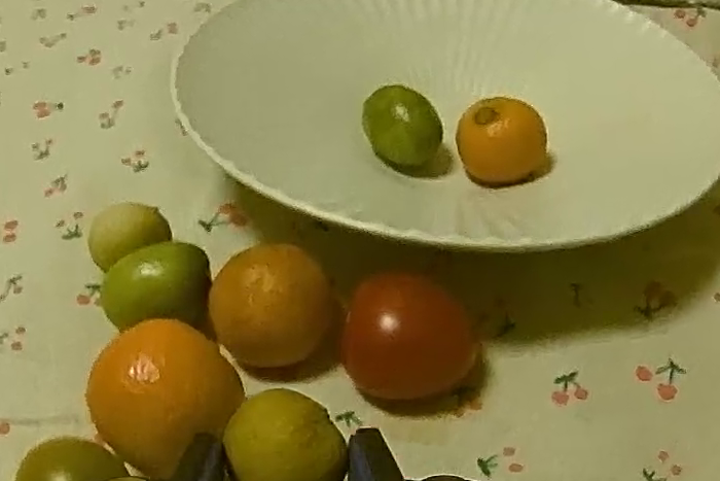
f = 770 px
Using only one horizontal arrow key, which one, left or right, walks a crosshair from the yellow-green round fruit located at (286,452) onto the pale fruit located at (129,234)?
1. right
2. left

2

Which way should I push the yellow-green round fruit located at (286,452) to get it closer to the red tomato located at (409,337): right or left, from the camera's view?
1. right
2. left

1

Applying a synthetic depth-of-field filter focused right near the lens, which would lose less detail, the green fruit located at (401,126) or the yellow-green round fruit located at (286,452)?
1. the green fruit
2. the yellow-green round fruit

2

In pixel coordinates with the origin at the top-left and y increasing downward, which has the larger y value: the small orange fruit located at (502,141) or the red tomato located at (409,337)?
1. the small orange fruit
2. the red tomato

2

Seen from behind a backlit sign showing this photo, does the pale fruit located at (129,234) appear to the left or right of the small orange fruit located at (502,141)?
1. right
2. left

1

